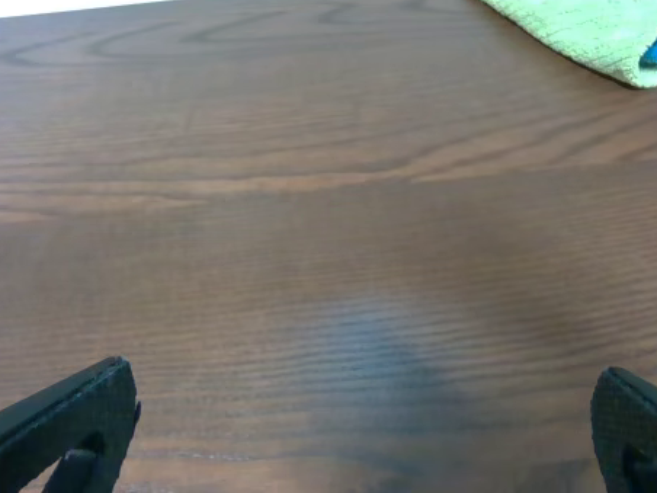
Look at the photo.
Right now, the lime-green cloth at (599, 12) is 40 cm from the gripper tips.
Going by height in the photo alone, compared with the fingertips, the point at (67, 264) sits higher.
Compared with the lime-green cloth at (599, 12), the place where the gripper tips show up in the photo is lower.
